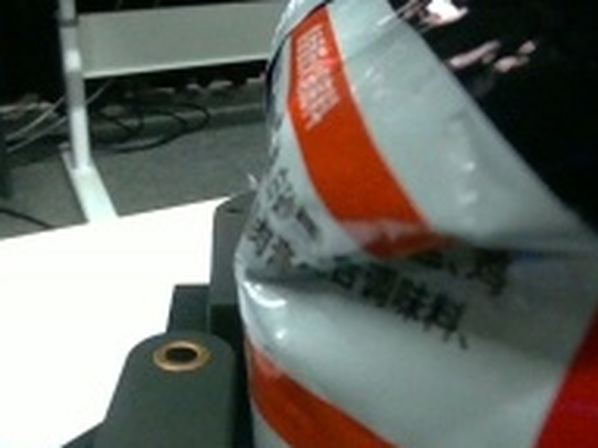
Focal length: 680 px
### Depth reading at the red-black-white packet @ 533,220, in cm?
4.9

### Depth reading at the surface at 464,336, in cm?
5.6

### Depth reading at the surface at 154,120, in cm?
191.8

